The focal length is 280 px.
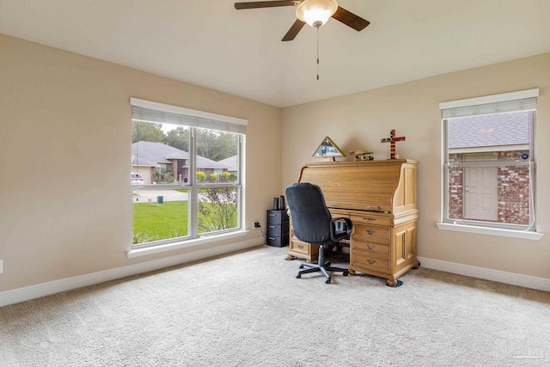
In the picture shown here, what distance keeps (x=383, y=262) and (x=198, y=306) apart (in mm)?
1959

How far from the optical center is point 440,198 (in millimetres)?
3467

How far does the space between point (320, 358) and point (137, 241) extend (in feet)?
8.63

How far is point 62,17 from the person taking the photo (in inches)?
90.6

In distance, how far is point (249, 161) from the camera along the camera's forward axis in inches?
181

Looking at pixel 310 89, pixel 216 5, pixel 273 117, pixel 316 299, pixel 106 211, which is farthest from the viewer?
pixel 273 117

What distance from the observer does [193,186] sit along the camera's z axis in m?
3.93

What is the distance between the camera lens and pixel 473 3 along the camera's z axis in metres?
2.16

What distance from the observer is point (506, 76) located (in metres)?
3.01

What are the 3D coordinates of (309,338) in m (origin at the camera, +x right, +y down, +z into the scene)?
(0.25, 1.10, 1.98)

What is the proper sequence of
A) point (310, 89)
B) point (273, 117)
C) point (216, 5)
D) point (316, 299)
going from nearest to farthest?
point (216, 5)
point (316, 299)
point (310, 89)
point (273, 117)

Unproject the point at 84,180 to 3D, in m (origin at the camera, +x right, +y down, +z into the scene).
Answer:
(-1.99, -0.03, 2.92)

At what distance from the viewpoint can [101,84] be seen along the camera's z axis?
302 centimetres

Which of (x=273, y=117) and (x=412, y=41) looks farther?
(x=273, y=117)

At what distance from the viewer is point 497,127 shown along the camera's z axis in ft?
10.4

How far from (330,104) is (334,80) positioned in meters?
0.73

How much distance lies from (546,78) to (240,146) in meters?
3.77

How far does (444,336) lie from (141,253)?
10.2 ft

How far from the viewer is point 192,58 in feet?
10.1

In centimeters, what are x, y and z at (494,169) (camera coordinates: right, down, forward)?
(252, -16, 320)

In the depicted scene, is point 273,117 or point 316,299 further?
point 273,117

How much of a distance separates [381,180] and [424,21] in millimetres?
1613

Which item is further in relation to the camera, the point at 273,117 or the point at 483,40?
the point at 273,117
